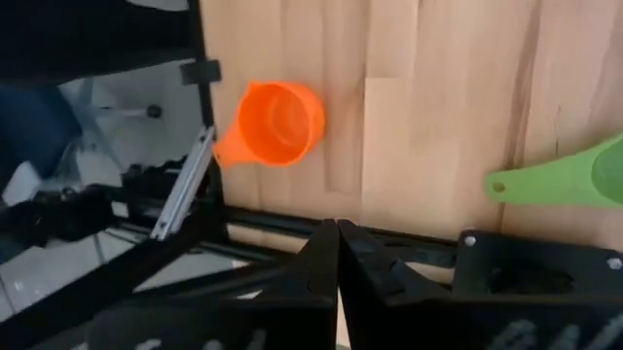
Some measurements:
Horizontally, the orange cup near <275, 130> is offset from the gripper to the left.
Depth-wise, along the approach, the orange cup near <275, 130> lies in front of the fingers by 0.255 m.
